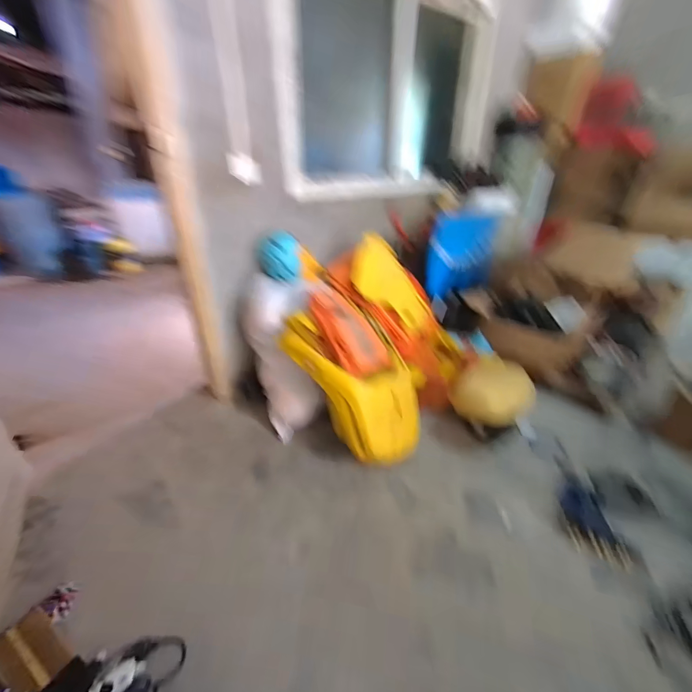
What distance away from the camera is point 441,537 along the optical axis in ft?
3.981

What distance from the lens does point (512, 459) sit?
4.812 ft

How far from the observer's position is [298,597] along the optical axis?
995 mm

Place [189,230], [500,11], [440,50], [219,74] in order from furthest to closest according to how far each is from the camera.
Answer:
[440,50], [500,11], [189,230], [219,74]

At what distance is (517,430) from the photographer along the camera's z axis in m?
1.540

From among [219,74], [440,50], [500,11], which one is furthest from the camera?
[440,50]

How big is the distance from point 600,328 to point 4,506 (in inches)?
98.94

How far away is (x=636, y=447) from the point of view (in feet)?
4.478

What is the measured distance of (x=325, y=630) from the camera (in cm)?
90.4

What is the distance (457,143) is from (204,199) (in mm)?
1688

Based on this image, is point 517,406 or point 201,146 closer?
point 201,146

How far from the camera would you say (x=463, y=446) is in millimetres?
1613

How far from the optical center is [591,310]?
5.799 feet

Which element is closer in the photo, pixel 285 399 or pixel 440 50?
pixel 285 399

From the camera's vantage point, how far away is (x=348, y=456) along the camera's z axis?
1.396 meters

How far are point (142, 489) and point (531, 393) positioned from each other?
5.460 ft

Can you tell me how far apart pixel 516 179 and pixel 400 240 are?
0.973 metres

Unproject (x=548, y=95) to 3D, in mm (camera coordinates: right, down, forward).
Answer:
(1265, -1562, 2098)

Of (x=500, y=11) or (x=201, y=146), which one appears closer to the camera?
(x=201, y=146)

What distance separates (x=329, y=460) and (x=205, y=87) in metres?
1.485

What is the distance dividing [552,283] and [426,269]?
69.4 cm

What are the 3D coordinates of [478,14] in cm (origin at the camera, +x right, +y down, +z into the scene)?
(70.3, -176.3, 179.2)

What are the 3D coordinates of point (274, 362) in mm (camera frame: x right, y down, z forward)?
(-319, 74, 1499)
